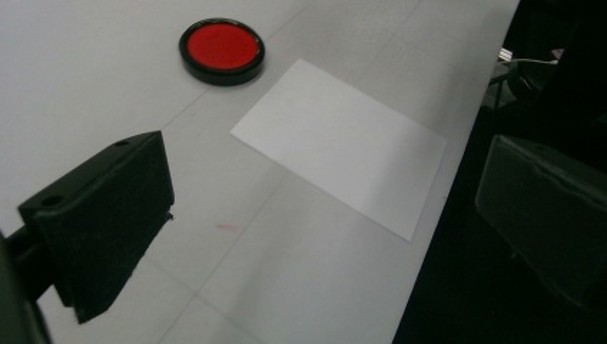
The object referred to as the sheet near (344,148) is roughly 14.9 cm long.
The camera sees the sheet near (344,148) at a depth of 24.0 cm.
